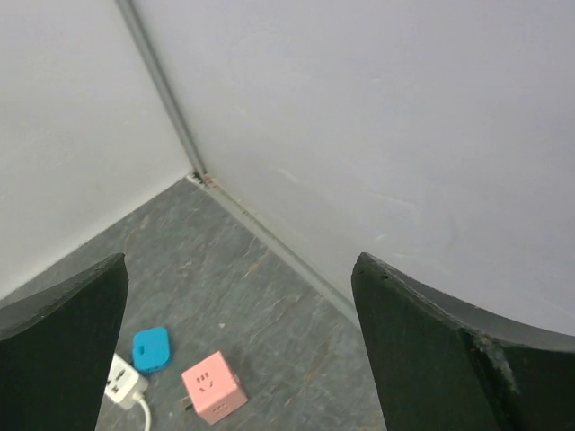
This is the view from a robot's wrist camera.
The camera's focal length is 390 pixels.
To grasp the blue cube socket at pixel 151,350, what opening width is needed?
2.4 inches

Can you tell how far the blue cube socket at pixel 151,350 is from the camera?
23.3 inches

